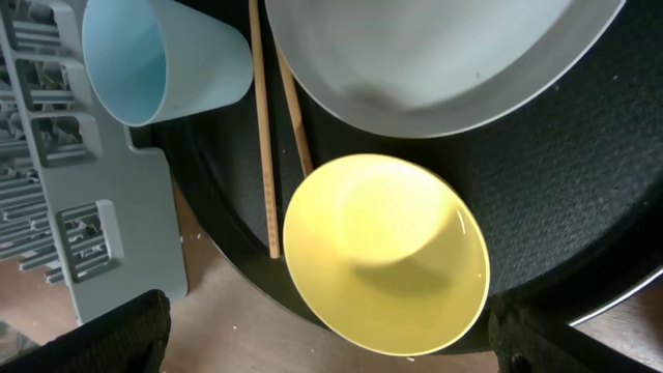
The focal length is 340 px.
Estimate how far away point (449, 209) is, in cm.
20.1
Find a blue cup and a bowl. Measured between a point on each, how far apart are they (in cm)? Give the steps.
Blue cup: pixel (154, 62), depth ≈ 22.7 cm
Bowl: pixel (390, 254), depth ≈ 23.0 cm
Gap across the image ≈ 20.7 cm
Depth gap = 23.0 − 22.7 = 0.3 cm
Total distance = √(gap across the image² + depth gap²) = √(20.7² + 0.3²) = 20.7 cm
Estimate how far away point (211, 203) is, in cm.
30.0
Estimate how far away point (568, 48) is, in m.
0.152
